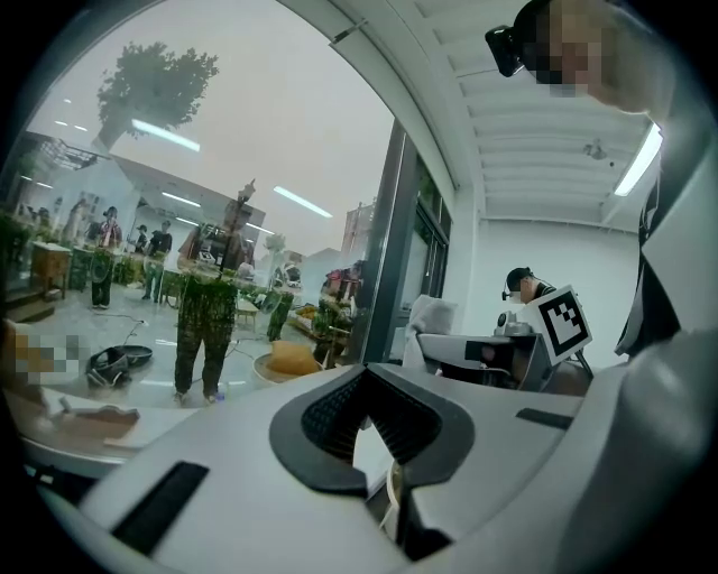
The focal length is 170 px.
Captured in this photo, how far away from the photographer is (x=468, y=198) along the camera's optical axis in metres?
1.541

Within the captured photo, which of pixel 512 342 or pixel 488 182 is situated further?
pixel 488 182

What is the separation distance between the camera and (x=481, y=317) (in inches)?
80.95

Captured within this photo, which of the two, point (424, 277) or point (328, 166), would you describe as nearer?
point (328, 166)

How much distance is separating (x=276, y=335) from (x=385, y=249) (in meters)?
0.712

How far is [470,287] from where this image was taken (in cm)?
147.3

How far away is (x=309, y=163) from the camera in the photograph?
713mm

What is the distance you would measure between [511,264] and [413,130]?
2208 millimetres

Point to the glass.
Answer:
(168, 225)

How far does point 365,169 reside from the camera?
96.8cm

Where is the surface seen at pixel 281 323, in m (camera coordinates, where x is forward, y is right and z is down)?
(0.688, -0.346, 0.173)

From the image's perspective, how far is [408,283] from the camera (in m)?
1.163

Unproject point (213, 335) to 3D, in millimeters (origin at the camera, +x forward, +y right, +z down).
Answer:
(468, -512, 182)

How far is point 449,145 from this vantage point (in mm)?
1129

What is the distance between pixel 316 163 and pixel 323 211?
25.6 cm

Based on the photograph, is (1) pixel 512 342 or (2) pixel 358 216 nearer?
(1) pixel 512 342

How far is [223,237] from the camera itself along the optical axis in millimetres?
509

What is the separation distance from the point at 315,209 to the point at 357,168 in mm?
415
